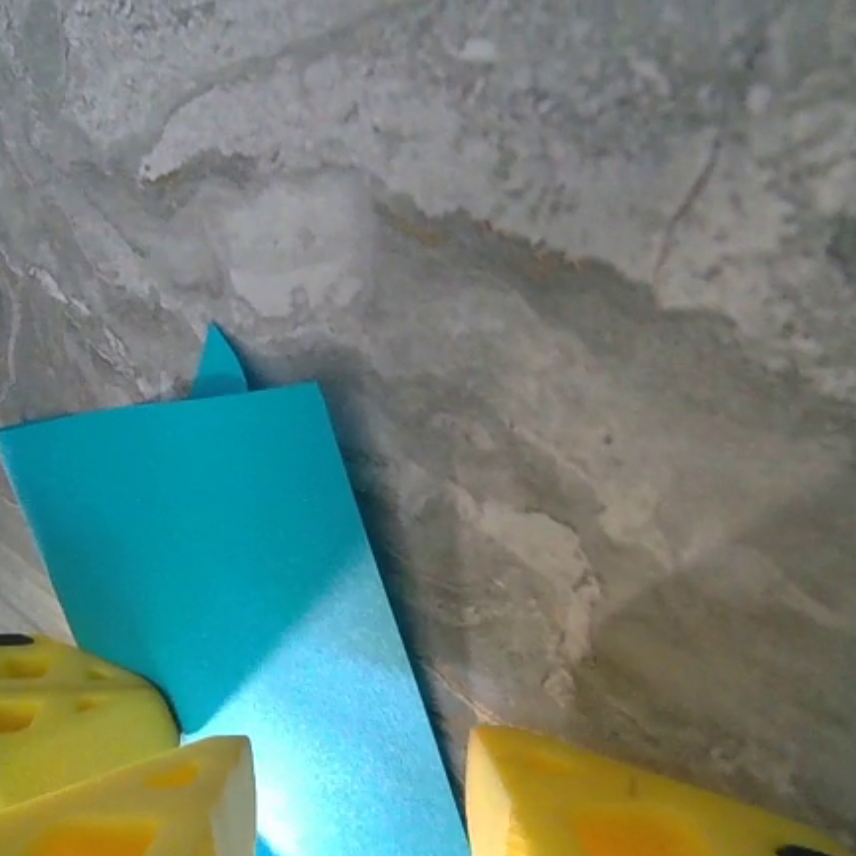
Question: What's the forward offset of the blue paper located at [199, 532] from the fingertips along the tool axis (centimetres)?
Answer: ~3.6 cm

